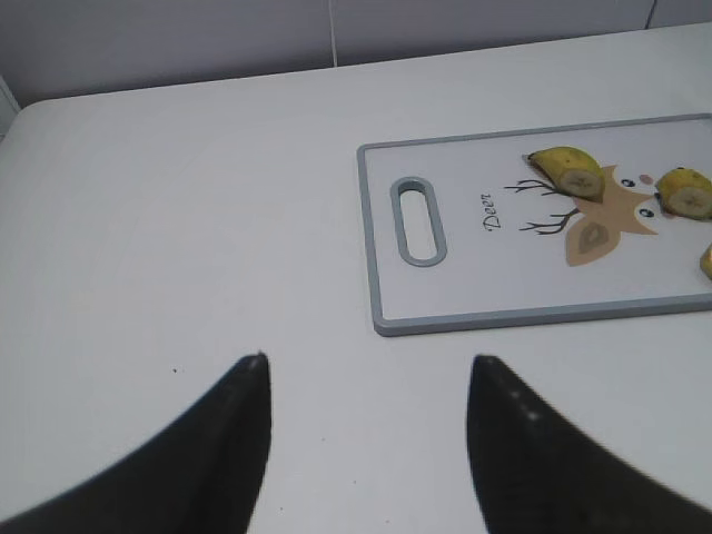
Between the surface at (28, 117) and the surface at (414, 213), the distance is 0.50 m.
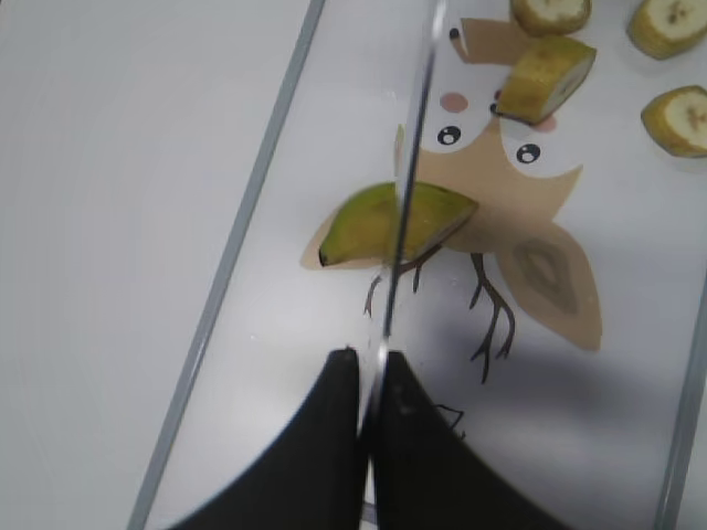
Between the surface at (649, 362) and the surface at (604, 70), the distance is 0.14 m.
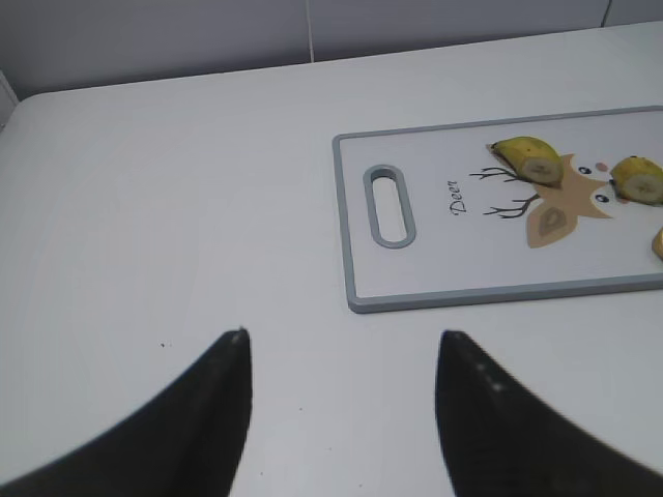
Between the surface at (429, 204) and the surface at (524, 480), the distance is 0.43 m.
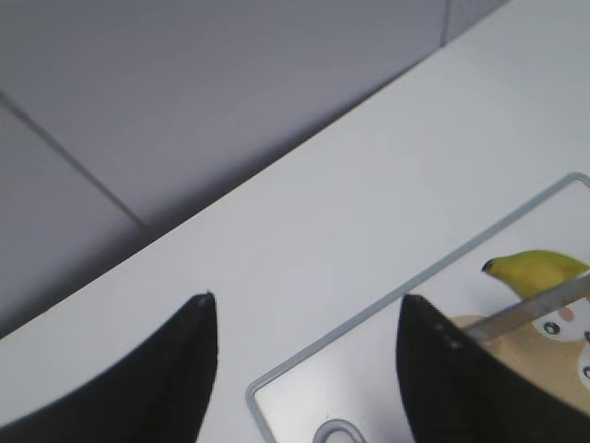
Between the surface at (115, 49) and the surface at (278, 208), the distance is 0.20 m.
